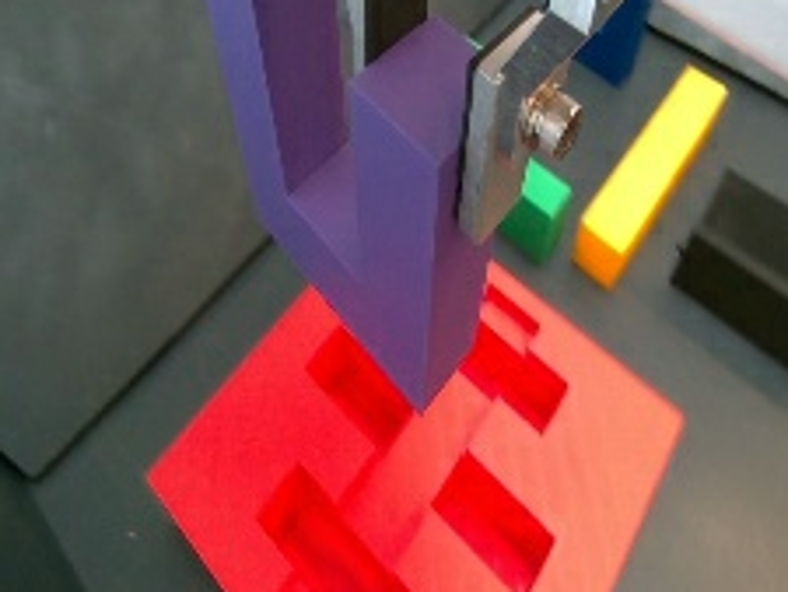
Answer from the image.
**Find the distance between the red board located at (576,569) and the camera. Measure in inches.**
Around 11.5 inches.

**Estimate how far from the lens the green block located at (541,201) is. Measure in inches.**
Around 16.9 inches.

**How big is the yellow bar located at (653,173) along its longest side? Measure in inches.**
Around 8.0 inches.

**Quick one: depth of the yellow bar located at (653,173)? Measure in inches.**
Around 17.8 inches.

